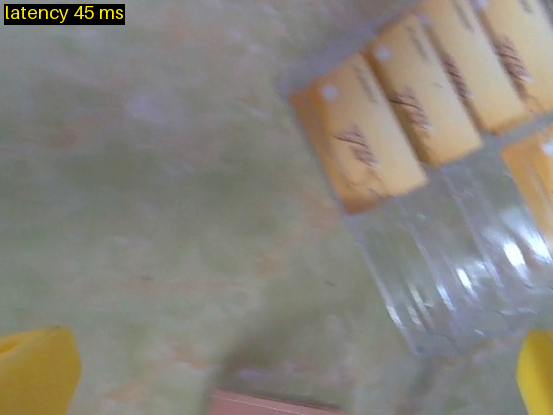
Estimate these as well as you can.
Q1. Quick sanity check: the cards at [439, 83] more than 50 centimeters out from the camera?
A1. no

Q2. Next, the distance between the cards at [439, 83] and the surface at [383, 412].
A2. 19.6 centimeters

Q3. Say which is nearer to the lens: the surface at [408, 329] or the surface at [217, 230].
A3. the surface at [217, 230]

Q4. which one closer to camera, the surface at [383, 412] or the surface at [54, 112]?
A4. the surface at [54, 112]

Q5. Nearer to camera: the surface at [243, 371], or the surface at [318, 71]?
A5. the surface at [243, 371]

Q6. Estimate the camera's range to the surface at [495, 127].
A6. 25.2 centimeters

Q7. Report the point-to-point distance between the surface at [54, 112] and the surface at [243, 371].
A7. 16.0 centimeters

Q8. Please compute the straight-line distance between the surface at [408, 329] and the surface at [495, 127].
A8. 13.8 centimeters

